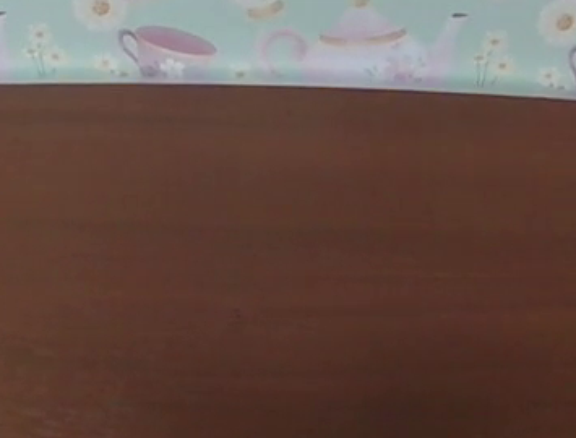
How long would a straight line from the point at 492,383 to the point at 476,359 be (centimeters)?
1.4 cm
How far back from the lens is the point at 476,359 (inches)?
11.7 in
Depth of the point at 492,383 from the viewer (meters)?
0.288 m
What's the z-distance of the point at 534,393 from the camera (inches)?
11.2 in
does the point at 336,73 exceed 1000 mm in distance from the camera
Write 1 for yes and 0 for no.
0
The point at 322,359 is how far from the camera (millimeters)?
295 mm
